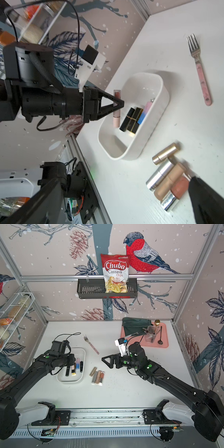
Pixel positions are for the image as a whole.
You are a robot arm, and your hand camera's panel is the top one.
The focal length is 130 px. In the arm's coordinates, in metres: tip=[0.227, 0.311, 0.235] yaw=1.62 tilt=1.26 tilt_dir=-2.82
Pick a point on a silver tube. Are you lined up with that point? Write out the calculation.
Silver tube: at (159, 175)
Spot straight below the gripper: (210, 210)
Gap right in the picture ≈ -0.074 m
Gap up in the picture ≈ 0.061 m
Picture right, in the arm's axes = (cos(yaw), sin(yaw)) = (cos(1.62), sin(1.62)) = (-0.049, 0.999)
Picture up, in the arm's axes = (-sin(yaw), cos(yaw)) = (-0.999, -0.049)
Move = gap right · picture right + gap up · picture up = -0.074 · (-0.049, 0.999) + 0.061 · (-0.999, -0.049) = (-0.057, -0.077) m
New position = tip + move = (0.227, 0.311) + (-0.057, -0.077) = (0.170, 0.234) m
Distance to move = √((-0.057)² + (-0.077)²) = 0.096 m
Lined up (within 0.02 m)? 0.096 ≥ 0.02, so no
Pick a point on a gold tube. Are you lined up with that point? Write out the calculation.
Gold tube: at (165, 153)
Spot straight below the gripper: (210, 210)
Gap right in the picture ≈ -0.050 m
Gap up in the picture ≈ 0.100 m
Picture right, in the arm's axes = (cos(yaw), sin(yaw)) = (cos(1.62), sin(1.62)) = (-0.049, 0.999)
Picture up, in the arm's axes = (-sin(yaw), cos(yaw)) = (-0.999, -0.049)
Move = gap right · picture right + gap up · picture up = -0.050 · (-0.049, 0.999) + 0.100 · (-0.999, -0.049) = (-0.097, -0.055) m
New position = tip + move = (0.227, 0.311) + (-0.097, -0.055) = (0.130, 0.256) m
Distance to move = √((-0.097)² + (-0.055)²) = 0.112 m
Lined up (within 0.02 m)? 0.112 ≥ 0.02, so no
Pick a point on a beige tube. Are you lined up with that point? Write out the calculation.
Beige tube: at (168, 182)
Spot straight below the gripper: (210, 210)
Gap right in the picture ≈ -0.056 m
Gap up in the picture ≈ 0.046 m
Picture right, in the arm's axes = (cos(yaw), sin(yaw)) = (cos(1.62), sin(1.62)) = (-0.049, 0.999)
Picture up, in the arm's axes = (-sin(yaw), cos(yaw)) = (-0.999, -0.049)
Move = gap right · picture right + gap up · picture up = -0.056 · (-0.049, 0.999) + 0.046 · (-0.999, -0.049) = (-0.043, -0.058) m
New position = tip + move = (0.227, 0.311) + (-0.043, -0.058) = (0.184, 0.253) m
Distance to move = √((-0.043)² + (-0.058)²) = 0.072 m
Lined up (within 0.02 m)? 0.072 ≥ 0.02, so no
